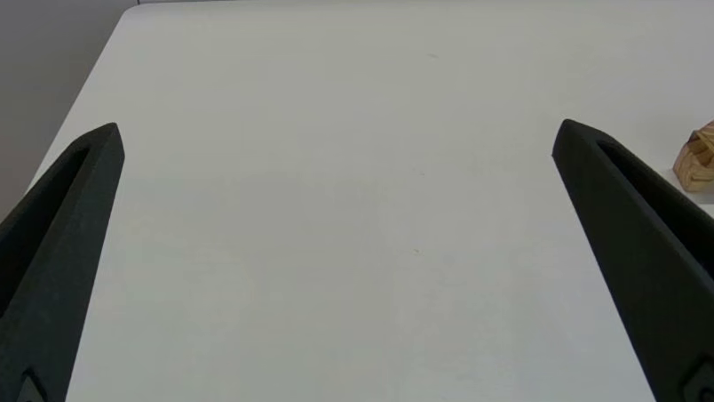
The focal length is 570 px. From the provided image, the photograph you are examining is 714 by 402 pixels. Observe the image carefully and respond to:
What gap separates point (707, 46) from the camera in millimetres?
647

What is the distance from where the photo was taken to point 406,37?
2.131 feet

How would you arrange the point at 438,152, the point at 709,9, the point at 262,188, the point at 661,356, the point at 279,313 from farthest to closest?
1. the point at 709,9
2. the point at 438,152
3. the point at 262,188
4. the point at 279,313
5. the point at 661,356

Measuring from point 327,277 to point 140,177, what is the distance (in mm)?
187

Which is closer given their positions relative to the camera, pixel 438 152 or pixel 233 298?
pixel 233 298

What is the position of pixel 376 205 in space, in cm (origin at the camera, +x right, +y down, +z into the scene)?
(1.4, 0.3, 45.5)

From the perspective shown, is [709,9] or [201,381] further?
[709,9]

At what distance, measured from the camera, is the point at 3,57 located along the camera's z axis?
29.25 inches

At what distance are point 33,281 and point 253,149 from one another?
1.403 feet

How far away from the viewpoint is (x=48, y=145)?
85.6 centimetres

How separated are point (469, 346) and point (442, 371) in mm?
25

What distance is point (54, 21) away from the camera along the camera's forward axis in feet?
2.33

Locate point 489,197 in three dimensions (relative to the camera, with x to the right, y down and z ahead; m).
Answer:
(0.104, -0.003, 0.467)

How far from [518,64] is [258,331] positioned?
1.327 feet

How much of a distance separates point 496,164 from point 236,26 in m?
0.36

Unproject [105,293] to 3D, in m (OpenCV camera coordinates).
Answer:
(-0.174, 0.064, 0.384)

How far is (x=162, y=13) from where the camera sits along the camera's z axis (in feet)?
2.23

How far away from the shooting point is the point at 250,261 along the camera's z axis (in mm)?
410

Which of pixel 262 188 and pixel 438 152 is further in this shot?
pixel 438 152

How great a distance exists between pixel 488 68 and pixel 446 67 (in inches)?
1.74

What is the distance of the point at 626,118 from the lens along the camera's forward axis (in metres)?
0.55

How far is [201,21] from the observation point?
667 mm

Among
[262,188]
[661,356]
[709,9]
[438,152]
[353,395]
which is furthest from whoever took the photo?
[709,9]
